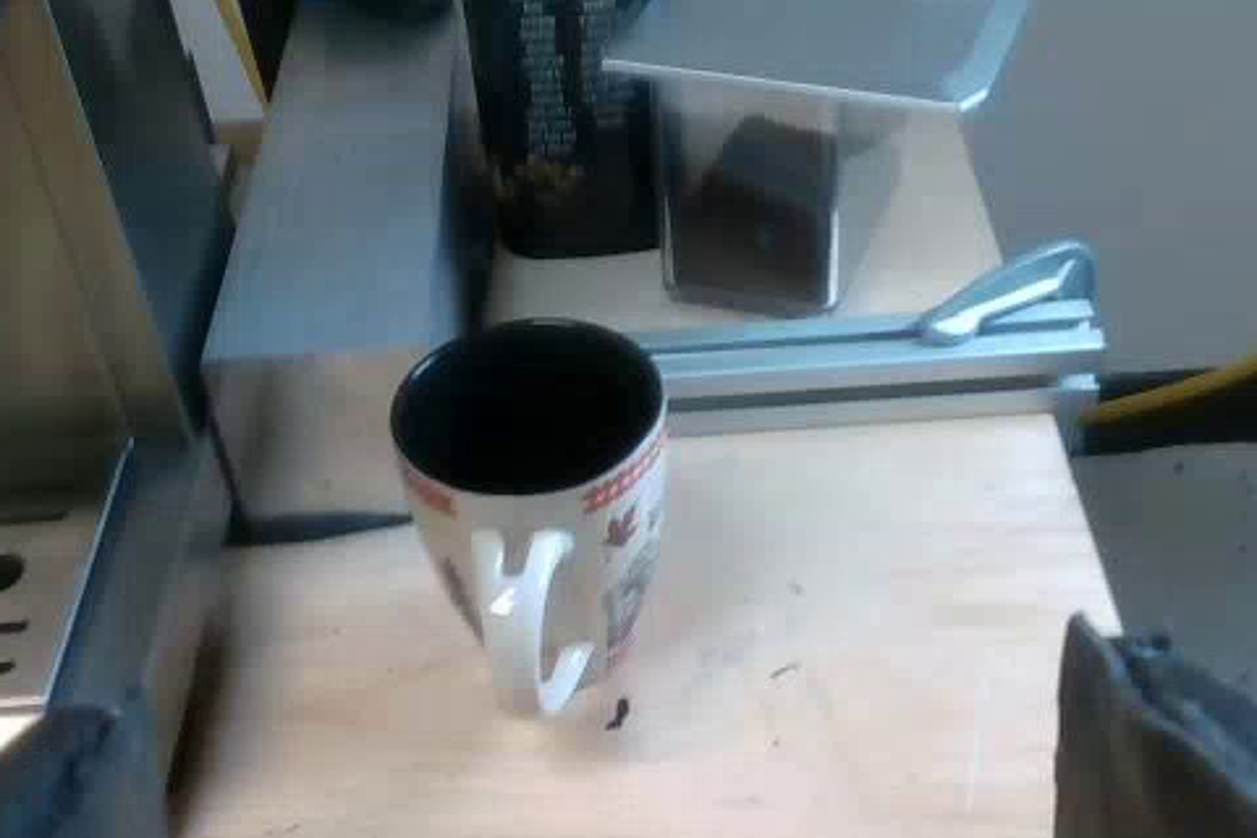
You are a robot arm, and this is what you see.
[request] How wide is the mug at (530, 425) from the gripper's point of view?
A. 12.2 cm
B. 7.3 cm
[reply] B
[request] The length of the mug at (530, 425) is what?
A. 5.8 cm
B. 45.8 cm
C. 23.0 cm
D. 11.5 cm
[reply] D
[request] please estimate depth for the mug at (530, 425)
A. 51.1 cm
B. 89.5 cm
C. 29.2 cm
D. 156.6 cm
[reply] A
